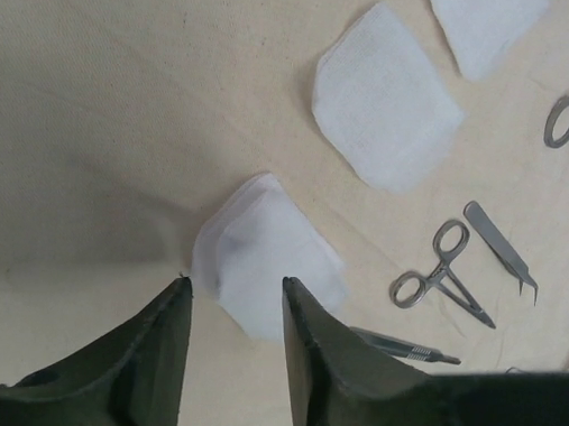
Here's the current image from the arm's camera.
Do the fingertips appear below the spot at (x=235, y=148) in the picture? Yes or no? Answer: Yes.
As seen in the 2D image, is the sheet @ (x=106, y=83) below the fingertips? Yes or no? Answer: No.
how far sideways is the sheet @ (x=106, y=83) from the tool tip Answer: 3.7 cm left.
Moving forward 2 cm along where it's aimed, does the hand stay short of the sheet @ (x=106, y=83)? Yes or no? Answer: Yes.
